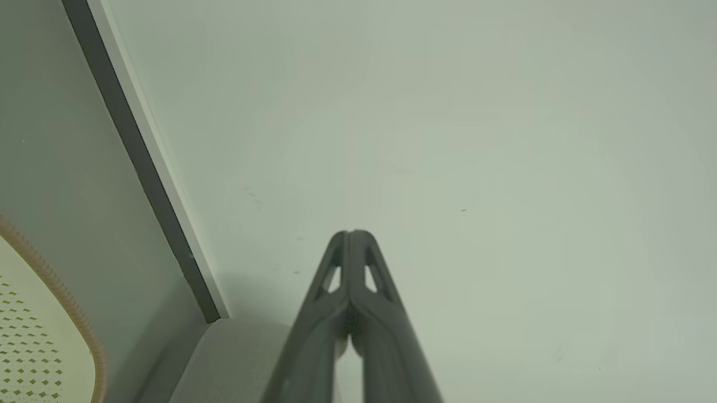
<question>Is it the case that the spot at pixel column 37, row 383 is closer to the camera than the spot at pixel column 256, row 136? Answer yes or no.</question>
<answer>Yes.</answer>
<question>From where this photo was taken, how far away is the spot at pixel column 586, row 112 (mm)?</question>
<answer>597 millimetres.</answer>
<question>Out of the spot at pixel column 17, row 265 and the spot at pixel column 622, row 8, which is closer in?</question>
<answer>The spot at pixel column 17, row 265.</answer>
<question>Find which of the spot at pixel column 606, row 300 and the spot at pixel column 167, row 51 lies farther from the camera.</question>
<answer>The spot at pixel column 606, row 300.</answer>
